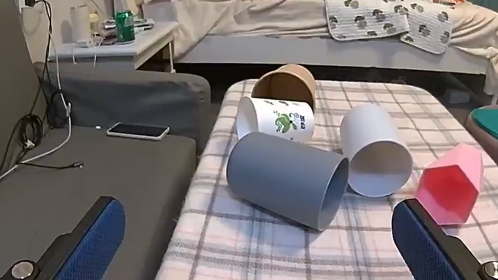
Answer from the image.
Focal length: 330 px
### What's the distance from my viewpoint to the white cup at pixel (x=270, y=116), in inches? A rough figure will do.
Approx. 15 in

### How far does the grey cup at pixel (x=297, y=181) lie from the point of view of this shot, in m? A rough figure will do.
Approx. 0.27 m

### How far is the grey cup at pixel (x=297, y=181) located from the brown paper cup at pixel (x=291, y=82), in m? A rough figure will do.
Approx. 0.20 m

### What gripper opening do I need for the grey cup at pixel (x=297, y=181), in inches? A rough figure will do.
Approx. 3 in

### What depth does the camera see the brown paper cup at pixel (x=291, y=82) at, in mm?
Approx. 446 mm

